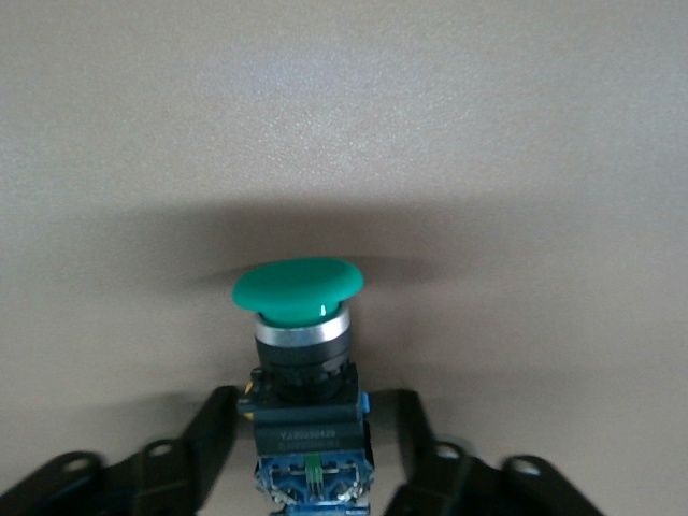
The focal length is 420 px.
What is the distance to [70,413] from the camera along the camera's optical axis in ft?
0.498

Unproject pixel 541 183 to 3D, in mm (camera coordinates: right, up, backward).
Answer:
(65, 26, -138)

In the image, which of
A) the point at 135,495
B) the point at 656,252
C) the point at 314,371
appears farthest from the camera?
the point at 656,252

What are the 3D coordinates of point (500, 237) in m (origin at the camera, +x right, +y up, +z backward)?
(0.052, 0.008, -0.141)

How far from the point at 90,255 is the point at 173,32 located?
7.8cm

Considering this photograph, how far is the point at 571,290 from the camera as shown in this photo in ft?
0.476

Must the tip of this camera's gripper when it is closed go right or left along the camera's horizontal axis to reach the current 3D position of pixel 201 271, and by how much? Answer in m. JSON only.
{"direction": "left", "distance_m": 0.039}

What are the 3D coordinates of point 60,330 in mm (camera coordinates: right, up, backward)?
(-101, -25, -146)

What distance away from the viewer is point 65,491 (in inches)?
3.80

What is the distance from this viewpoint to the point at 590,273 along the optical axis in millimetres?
144

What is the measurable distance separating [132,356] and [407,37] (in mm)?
143

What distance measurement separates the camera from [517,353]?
0.149 meters

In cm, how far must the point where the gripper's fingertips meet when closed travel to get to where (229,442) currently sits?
3.5

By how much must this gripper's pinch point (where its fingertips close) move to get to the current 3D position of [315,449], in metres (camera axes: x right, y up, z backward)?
(0.001, 0.003, 0.040)

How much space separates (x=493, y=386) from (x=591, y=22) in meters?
0.125

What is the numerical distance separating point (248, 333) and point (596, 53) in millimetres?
147

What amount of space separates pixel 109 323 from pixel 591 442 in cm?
18.3

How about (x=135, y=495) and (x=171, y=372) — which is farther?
(x=171, y=372)

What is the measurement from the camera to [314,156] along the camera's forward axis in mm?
136

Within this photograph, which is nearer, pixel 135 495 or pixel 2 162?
pixel 135 495

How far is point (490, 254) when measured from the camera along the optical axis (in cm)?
14.2

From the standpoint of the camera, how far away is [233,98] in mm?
133

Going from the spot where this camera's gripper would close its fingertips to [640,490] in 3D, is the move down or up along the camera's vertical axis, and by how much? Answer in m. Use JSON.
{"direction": "down", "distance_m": 0.030}

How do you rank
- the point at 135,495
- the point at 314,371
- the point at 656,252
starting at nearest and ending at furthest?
1. the point at 135,495
2. the point at 314,371
3. the point at 656,252

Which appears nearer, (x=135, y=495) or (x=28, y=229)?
(x=135, y=495)

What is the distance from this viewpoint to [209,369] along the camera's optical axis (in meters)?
0.149

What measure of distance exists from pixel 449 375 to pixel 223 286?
87 millimetres
